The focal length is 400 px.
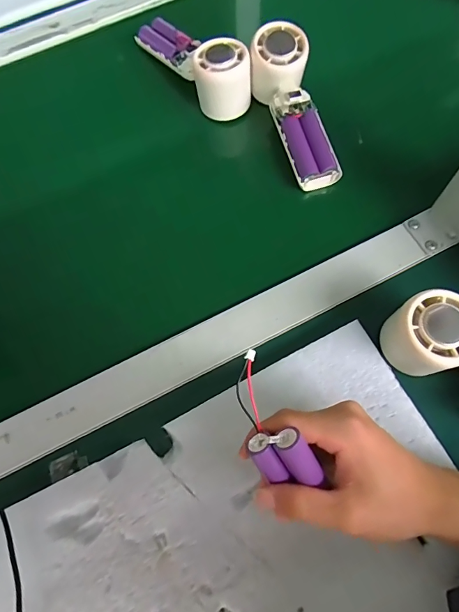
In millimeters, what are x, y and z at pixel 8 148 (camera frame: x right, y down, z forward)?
(-260, -186, 474)

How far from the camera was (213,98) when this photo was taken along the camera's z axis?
0.407 m

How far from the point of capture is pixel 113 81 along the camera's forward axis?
0.481 meters

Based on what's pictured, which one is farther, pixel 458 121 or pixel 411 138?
pixel 411 138

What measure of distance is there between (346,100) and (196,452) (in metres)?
0.706

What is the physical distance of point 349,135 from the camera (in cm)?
77.2

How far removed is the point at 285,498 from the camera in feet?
0.789

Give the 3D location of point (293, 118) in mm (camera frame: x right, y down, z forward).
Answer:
(62, -184, 393)

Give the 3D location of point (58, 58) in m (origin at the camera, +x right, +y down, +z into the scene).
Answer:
(-0.198, -0.287, 0.468)

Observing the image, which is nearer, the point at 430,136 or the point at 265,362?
the point at 265,362

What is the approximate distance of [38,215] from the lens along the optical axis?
0.491m

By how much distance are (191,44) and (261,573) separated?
1.619ft

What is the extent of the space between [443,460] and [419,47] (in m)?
0.638

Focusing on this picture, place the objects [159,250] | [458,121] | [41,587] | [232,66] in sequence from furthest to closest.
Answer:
[458,121] → [159,250] → [232,66] → [41,587]

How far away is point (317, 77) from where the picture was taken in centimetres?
75.1

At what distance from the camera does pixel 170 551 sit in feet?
0.924

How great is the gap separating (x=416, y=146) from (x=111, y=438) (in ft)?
2.225

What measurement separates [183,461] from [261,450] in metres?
0.085

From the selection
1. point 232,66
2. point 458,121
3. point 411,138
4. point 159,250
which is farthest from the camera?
point 411,138

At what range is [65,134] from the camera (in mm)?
491

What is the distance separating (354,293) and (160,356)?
177 mm

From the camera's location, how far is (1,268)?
1.522 feet

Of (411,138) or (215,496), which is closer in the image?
(215,496)
